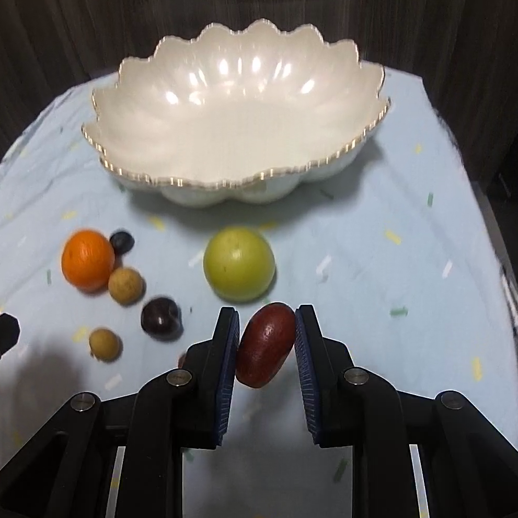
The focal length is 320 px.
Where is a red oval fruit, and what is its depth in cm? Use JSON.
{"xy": [267, 340], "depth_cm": 11.1}
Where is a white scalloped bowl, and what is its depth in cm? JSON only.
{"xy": [250, 113], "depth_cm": 33.5}
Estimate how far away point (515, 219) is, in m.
0.62
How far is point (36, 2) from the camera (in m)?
0.40
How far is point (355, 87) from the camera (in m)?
0.29
